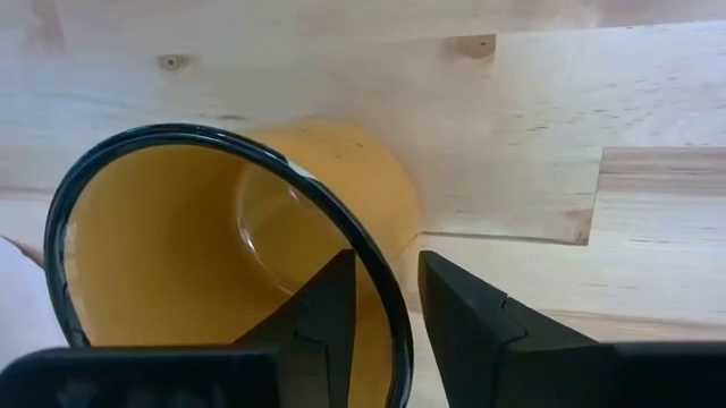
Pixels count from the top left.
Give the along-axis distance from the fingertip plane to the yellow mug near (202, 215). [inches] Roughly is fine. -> 2 in
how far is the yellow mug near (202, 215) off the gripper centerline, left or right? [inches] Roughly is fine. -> 3 in left
